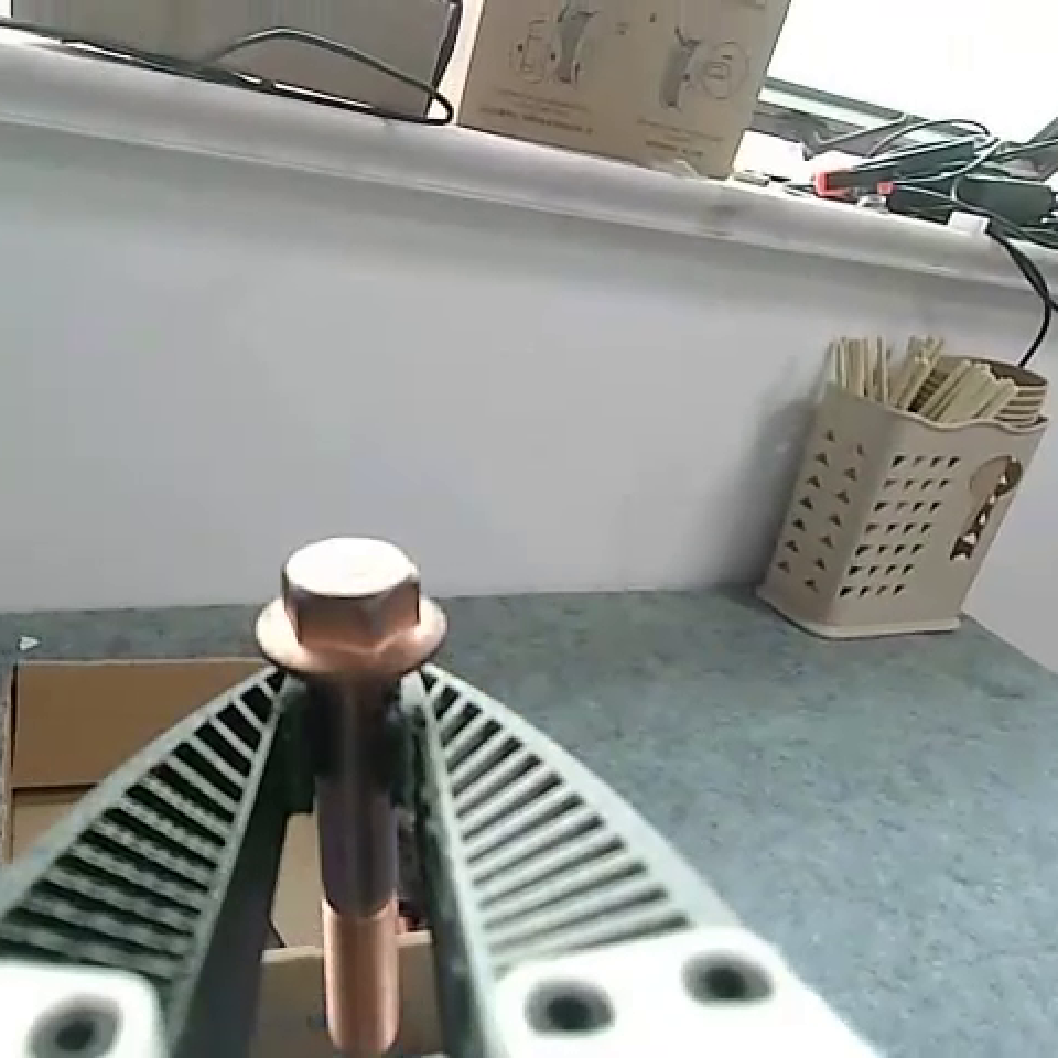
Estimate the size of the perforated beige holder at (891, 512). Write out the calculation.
Real size ≈ 15.4 cm
Edges: (859, 636), (929, 424)
Size in the image = √((929 - 859)² + (636 - 424)²) = 223 px
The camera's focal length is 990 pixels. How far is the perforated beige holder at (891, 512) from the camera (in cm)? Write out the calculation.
Depth = focal length × real size / size in the image = 990 × 15.4 / 223 = 68.4 cm
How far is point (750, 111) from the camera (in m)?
0.57
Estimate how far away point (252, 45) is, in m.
0.42
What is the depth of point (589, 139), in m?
0.55
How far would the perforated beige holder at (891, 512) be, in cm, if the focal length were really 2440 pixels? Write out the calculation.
Depth = focal length × real size / size in the image = 2440 × 15.4 / 223 = 168.5 cm
